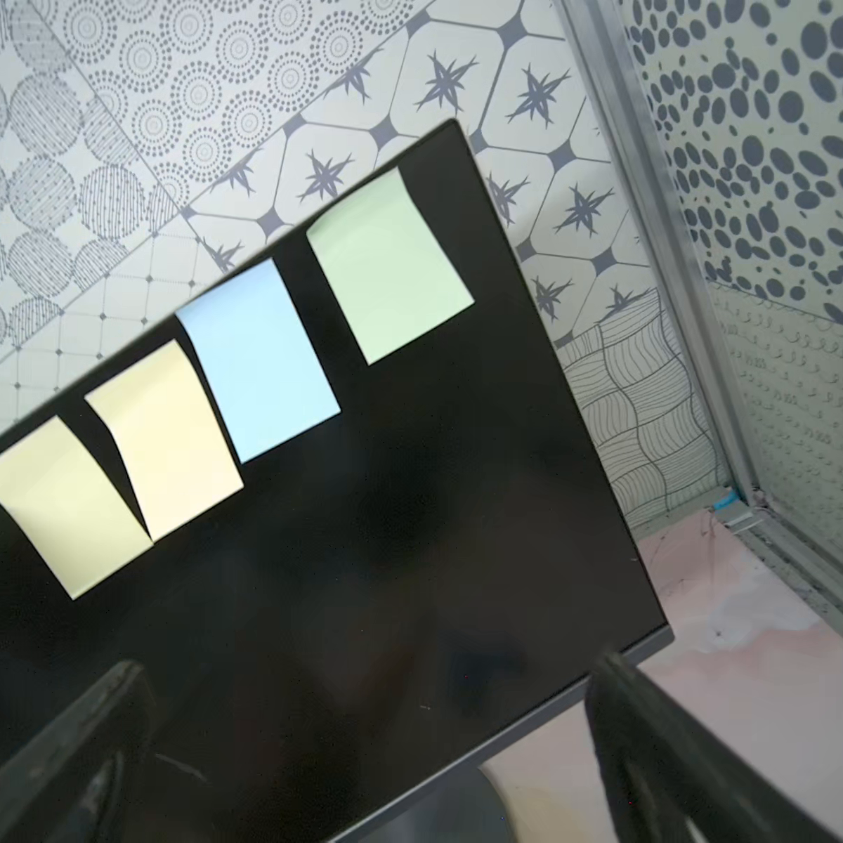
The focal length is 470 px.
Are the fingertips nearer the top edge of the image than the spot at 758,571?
no
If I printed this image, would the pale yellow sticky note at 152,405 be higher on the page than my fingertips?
yes
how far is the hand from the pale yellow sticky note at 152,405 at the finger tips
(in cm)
approx 18.2 cm
